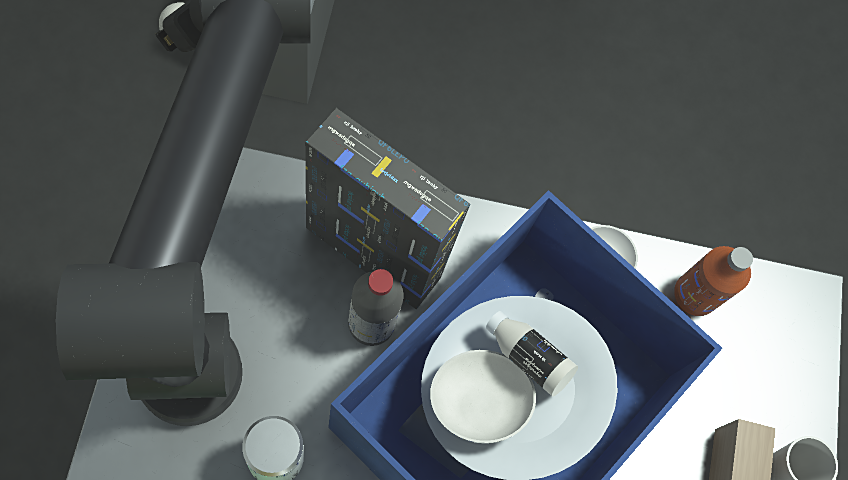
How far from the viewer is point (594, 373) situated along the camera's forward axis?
125.8 cm

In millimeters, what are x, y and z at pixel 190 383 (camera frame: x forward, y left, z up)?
(1190, 282, -174)

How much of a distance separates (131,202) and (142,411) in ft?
3.647

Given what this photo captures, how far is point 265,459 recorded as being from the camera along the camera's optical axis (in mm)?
1199

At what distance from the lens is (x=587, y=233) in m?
1.285

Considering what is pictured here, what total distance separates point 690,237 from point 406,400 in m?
1.320

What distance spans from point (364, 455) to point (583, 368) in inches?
11.94

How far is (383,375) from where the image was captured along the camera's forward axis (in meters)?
1.313

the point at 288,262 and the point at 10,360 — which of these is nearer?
the point at 288,262

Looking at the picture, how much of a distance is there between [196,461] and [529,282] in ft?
1.723

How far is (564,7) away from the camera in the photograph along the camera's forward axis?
8.691 ft

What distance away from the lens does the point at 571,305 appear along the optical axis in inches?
56.07

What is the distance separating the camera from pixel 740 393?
55.48 inches

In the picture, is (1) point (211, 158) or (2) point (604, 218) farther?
(2) point (604, 218)

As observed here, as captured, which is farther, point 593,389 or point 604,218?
point 604,218

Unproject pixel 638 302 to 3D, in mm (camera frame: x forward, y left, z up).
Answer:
(1316, -287, -84)

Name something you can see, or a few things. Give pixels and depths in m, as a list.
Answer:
- bottle [375,307]: 1.233 m
- bowl [482,396]: 1.267 m

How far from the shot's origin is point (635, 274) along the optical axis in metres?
1.271
